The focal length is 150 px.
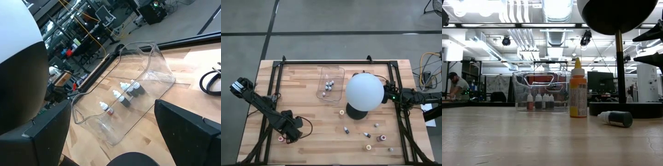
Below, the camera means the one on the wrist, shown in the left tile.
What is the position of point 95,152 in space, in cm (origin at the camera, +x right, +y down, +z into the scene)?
(-3.9, 17.7, 38.4)

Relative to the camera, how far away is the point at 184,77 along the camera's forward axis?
354 millimetres

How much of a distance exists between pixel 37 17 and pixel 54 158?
4.365m

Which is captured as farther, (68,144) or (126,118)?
(68,144)

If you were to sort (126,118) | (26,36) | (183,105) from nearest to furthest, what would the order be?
(26,36)
(183,105)
(126,118)

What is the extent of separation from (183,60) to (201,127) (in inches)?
14.60

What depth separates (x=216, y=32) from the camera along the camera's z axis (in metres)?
0.361

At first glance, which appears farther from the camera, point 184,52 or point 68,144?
point 68,144

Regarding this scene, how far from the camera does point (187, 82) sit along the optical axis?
338 millimetres

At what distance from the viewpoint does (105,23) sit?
4464mm

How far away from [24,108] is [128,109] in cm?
32.3

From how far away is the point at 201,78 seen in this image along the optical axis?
0.298m

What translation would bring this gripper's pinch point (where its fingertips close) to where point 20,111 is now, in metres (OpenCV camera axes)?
(-0.079, 0.005, 0.010)

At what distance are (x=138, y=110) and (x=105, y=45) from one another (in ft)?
14.611

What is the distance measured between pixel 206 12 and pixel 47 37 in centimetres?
347.8

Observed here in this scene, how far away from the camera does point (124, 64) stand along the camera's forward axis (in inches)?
26.25

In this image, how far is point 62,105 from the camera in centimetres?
9.4

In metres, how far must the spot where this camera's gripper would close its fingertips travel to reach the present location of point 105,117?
0.352

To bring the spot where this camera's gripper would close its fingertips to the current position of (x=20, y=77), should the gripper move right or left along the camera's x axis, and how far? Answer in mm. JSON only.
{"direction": "left", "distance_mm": 73}

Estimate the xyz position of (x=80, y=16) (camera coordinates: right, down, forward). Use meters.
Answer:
(-0.846, -1.846, 4.132)

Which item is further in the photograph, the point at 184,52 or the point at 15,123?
the point at 184,52

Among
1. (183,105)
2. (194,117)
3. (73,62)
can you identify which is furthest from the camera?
(73,62)

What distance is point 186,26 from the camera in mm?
2352

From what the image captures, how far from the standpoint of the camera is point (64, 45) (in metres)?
4.044

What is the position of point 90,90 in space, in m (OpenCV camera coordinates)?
(-0.104, 0.036, 0.752)

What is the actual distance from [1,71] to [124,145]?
297 millimetres

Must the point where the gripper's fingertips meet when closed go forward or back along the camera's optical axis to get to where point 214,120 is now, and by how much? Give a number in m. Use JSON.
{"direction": "forward", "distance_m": 0.132}
